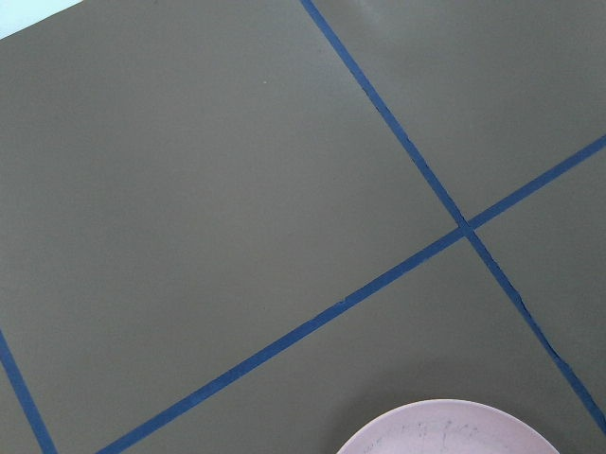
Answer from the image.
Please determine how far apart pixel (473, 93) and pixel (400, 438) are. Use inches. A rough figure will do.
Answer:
The 3D distance between pixel (473, 93) and pixel (400, 438) comes to 13 inches.
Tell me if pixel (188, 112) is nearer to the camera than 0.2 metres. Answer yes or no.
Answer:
No
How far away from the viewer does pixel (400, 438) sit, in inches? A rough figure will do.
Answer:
The distance between the lens and pixel (400, 438) is 14 inches.
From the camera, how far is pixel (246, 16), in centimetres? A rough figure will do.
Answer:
Pixel (246, 16) appears at a camera distance of 45 centimetres.
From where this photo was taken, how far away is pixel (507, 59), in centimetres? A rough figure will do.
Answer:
The estimated depth of pixel (507, 59) from the camera is 45 centimetres.
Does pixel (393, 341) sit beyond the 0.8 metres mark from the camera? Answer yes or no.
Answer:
No
